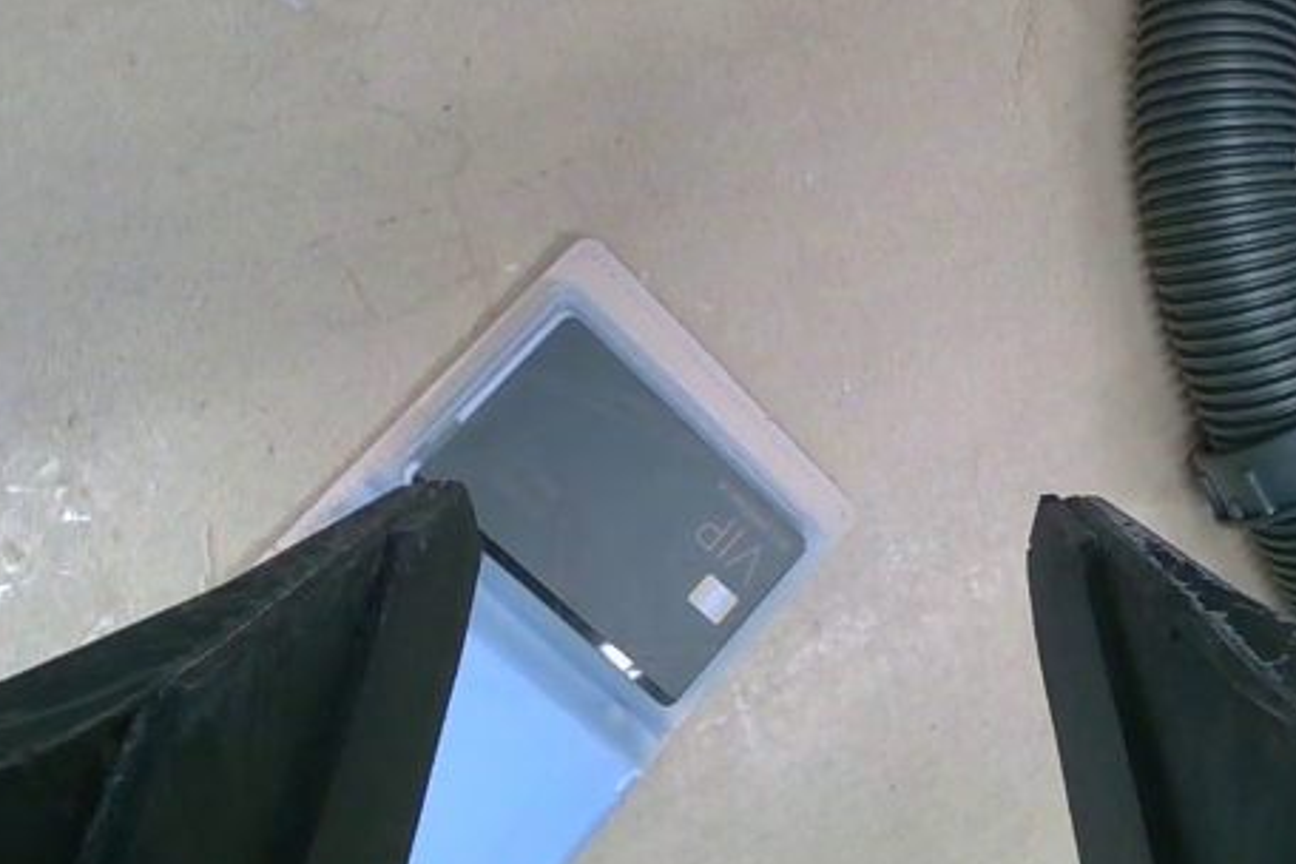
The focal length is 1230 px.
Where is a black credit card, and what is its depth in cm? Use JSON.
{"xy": [632, 527], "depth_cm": 29.9}
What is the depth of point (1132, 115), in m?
0.364
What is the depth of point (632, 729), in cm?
30.3
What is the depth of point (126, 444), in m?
0.265
